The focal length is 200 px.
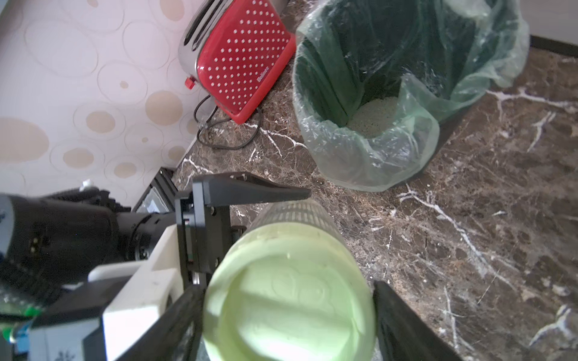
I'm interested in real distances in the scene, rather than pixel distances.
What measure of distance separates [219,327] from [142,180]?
774 mm

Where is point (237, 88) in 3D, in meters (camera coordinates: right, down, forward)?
(-0.129, -0.216, 0.517)

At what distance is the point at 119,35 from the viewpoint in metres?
0.470

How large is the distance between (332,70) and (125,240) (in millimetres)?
311

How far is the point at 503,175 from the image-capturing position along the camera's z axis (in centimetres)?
33.2

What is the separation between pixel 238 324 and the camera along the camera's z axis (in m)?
0.092

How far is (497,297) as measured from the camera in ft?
0.998

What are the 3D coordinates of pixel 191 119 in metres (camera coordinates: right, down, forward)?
(-0.332, -0.192, 0.695)

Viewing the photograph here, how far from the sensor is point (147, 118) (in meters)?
0.601

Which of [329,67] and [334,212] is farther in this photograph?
[334,212]

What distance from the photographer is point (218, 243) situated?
0.163m

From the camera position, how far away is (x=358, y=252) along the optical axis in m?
0.397

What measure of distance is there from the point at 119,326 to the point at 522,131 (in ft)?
1.766

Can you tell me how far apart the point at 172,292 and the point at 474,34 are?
0.332m

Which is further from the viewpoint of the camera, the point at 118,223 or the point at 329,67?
the point at 329,67

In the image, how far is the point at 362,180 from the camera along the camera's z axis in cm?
19.6

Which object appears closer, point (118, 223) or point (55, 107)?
point (118, 223)

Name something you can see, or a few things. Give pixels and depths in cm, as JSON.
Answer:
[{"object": "pale green lid", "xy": [287, 300], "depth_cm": 8.8}]
